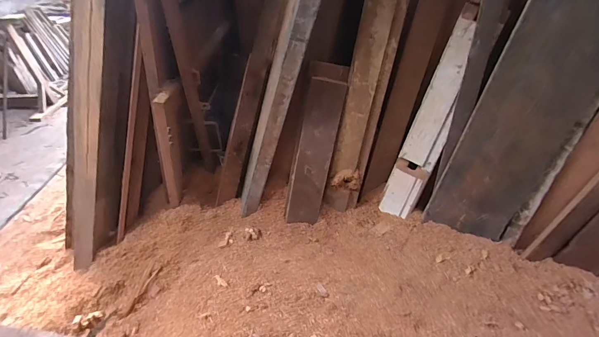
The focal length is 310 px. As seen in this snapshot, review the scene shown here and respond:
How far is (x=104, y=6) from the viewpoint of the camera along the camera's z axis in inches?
39.30

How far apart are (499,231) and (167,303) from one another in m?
1.287

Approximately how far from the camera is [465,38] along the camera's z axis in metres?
0.986

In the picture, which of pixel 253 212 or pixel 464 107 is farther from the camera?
pixel 253 212

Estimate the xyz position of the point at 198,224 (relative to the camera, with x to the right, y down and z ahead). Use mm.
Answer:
(-441, 244, 1368)

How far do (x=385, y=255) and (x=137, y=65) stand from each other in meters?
1.118

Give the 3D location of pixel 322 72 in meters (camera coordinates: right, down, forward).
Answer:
(0.081, -0.332, 1.088)

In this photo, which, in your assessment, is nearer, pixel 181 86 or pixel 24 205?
pixel 181 86

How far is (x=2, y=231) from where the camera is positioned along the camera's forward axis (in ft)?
6.153

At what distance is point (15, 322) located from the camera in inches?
52.74

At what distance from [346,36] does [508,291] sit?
1015 millimetres

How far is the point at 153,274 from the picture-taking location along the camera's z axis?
1359 mm

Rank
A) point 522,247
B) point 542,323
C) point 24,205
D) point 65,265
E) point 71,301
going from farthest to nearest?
1. point 24,205
2. point 65,265
3. point 71,301
4. point 522,247
5. point 542,323

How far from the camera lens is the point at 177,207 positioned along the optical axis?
1371 millimetres

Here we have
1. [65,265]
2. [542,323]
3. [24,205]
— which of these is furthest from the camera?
[24,205]

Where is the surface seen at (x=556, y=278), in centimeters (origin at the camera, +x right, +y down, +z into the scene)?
(90.7, 39.0, 110.7)

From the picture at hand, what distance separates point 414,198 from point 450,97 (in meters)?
0.390

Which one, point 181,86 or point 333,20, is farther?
point 181,86

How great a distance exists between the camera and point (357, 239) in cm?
122.2

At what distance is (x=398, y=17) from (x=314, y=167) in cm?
57.7

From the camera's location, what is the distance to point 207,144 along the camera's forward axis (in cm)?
136.7

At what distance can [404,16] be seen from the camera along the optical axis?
38.51 inches

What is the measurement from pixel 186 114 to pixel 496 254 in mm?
1270
